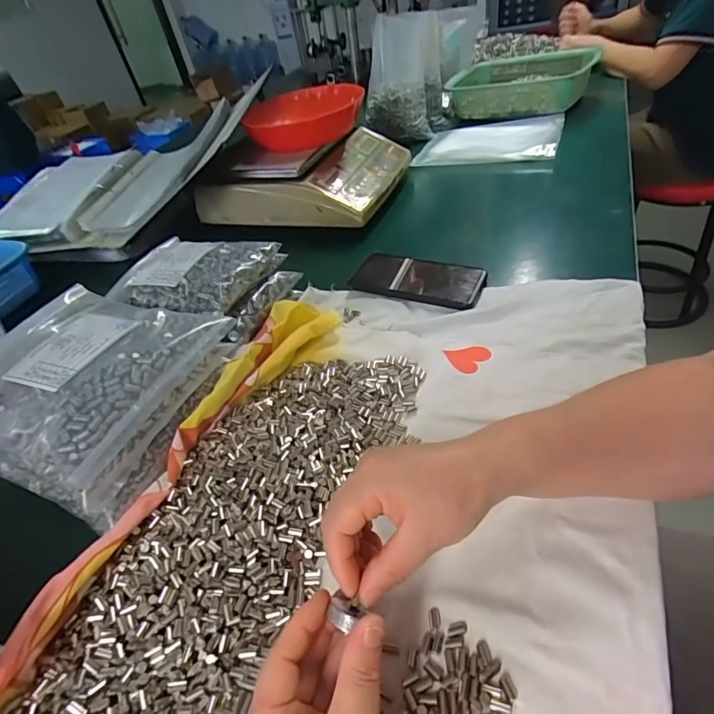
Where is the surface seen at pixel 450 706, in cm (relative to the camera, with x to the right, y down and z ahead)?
(5.3, 19.7, 24.3)

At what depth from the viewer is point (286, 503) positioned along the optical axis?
13.39 inches

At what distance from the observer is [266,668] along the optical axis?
214 millimetres

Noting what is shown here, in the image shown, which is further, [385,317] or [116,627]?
[385,317]

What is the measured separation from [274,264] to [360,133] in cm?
41.4

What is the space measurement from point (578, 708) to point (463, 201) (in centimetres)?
67.3

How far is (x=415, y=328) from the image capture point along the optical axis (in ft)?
1.602

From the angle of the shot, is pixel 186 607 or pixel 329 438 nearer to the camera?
pixel 186 607

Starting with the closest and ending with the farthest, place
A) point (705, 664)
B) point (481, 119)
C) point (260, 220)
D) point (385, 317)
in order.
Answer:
1. point (705, 664)
2. point (385, 317)
3. point (260, 220)
4. point (481, 119)

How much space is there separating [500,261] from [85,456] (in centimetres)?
50.3

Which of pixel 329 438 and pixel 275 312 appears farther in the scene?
pixel 275 312

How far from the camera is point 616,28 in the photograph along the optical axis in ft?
3.499

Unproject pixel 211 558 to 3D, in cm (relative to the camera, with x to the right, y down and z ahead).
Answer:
(-10.6, 14.7, 31.4)

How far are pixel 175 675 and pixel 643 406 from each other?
0.344 meters

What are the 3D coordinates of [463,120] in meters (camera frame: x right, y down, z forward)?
(0.246, -0.543, 0.991)

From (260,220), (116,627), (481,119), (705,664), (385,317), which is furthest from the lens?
(481,119)

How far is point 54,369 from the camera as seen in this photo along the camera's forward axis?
0.358 metres

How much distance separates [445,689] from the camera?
24.9 cm

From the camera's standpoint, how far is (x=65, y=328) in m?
0.409

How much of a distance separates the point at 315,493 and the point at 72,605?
0.182 m

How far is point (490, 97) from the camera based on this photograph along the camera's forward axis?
0.912 metres

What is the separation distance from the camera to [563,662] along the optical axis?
0.819 ft
